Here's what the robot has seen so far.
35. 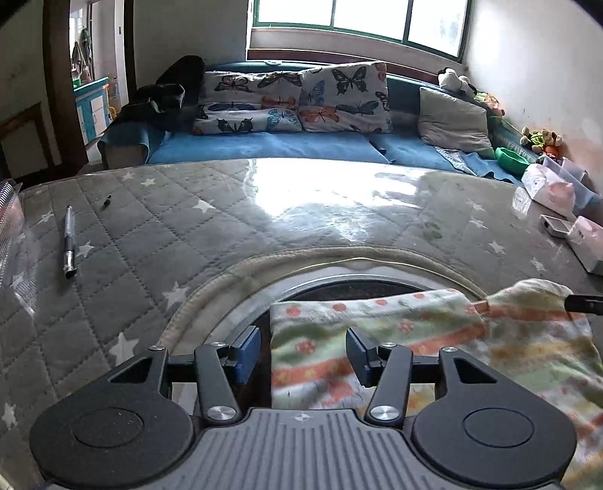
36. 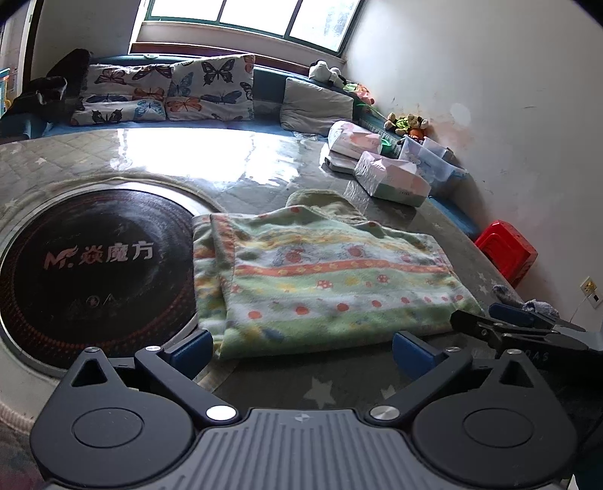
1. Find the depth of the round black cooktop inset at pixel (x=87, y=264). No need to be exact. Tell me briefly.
It's 19 cm away.
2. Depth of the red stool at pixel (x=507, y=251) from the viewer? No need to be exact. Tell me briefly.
Close to 112 cm.
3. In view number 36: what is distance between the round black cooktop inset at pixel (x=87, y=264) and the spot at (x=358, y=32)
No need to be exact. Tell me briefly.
About 318 cm.
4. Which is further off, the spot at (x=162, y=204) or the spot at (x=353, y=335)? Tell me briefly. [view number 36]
the spot at (x=162, y=204)
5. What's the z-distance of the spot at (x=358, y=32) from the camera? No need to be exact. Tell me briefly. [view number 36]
Depth: 211 cm.
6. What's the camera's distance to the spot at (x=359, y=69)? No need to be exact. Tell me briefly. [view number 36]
Somewhere near 222 cm.
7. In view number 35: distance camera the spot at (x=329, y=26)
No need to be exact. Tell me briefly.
The camera is 176 cm from the spot at (x=329, y=26).
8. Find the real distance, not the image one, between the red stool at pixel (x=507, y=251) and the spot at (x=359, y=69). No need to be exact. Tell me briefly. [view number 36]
~221 cm
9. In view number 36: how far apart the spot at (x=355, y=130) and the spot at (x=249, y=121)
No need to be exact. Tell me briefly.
That's roughly 134 cm.
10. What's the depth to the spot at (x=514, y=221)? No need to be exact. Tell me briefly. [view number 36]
It's roughly 132 cm from the lens.
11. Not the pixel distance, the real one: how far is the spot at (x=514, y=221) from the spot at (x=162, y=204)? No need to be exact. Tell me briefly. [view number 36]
The distance is about 177 cm.
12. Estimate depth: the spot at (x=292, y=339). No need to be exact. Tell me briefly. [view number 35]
18 cm.
